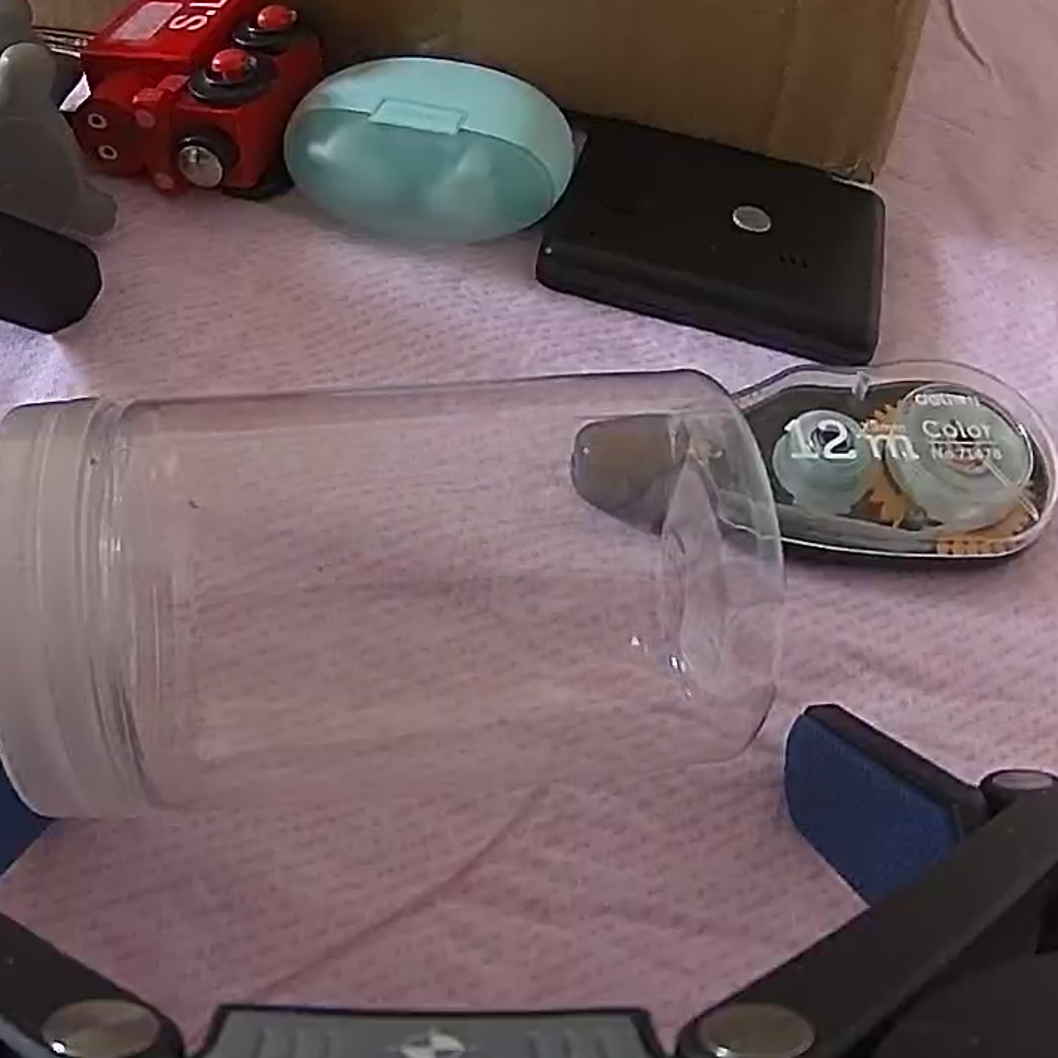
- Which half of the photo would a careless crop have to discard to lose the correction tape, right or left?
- right
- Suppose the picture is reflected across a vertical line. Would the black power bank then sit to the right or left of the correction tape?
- right
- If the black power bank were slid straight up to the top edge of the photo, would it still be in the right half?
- yes
